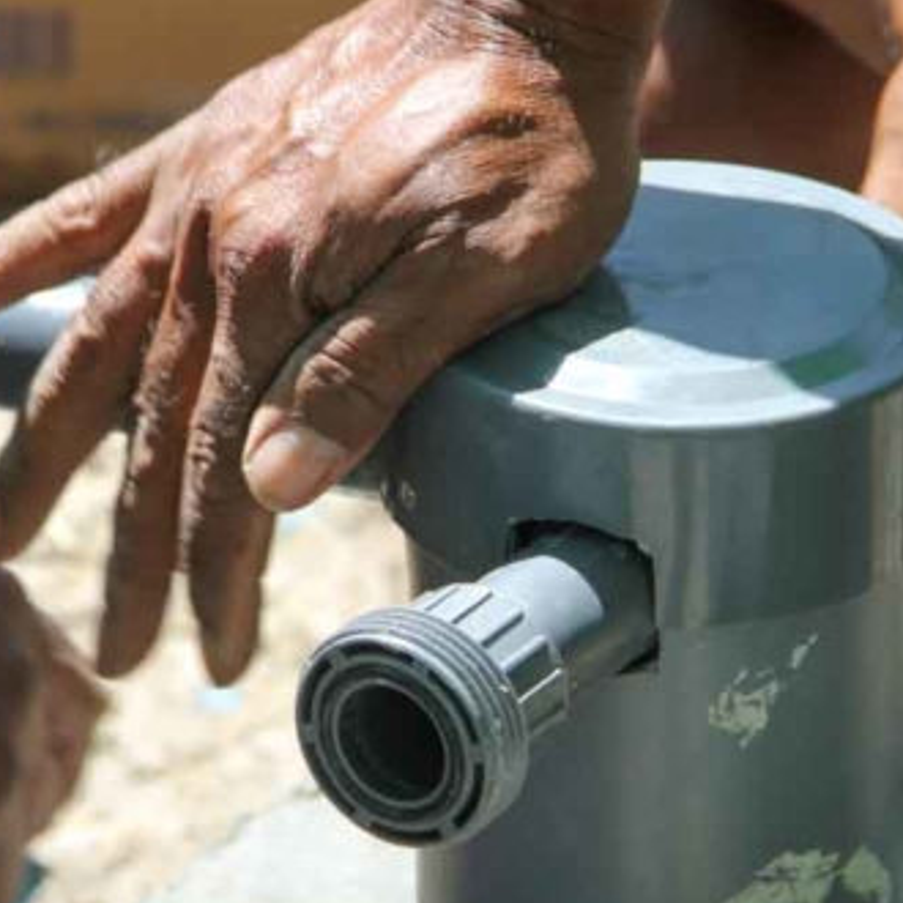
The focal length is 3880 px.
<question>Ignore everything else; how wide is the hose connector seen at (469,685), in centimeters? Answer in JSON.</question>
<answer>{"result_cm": 4.1}</answer>
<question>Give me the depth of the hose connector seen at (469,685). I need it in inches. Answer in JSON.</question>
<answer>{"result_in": 30.0}</answer>
